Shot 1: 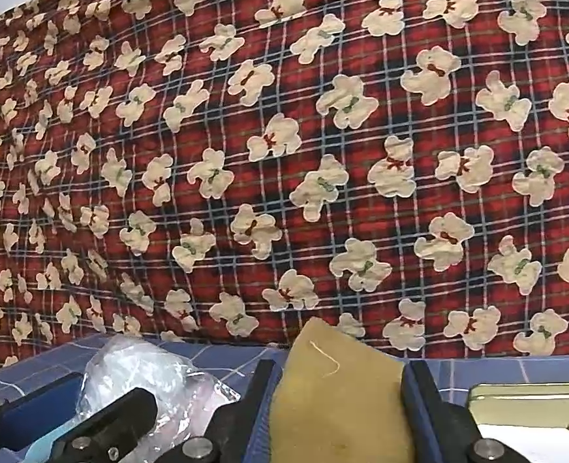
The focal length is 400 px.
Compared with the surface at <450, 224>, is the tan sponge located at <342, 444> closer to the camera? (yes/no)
yes
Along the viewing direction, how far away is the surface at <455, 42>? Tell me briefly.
It's roughly 16.7 inches from the lens.
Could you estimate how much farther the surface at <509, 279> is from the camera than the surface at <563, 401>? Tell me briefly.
by 7.8 inches
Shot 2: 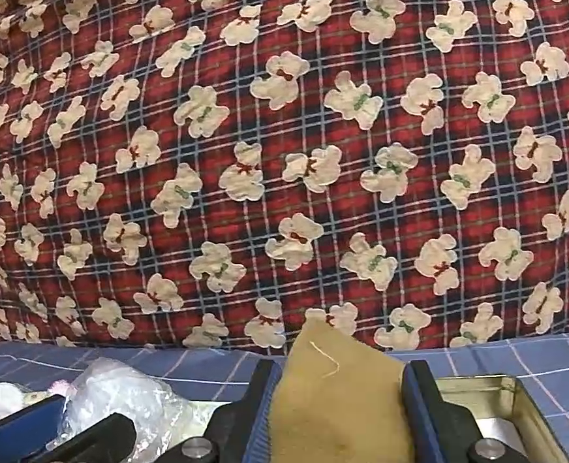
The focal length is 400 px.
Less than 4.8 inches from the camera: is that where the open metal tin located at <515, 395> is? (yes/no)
no
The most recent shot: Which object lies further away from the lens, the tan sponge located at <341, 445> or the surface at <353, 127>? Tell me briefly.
The more distant is the surface at <353, 127>.
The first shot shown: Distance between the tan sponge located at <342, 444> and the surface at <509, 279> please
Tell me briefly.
About 17.3 inches.
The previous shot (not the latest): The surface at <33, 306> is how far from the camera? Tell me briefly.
About 30.6 inches.
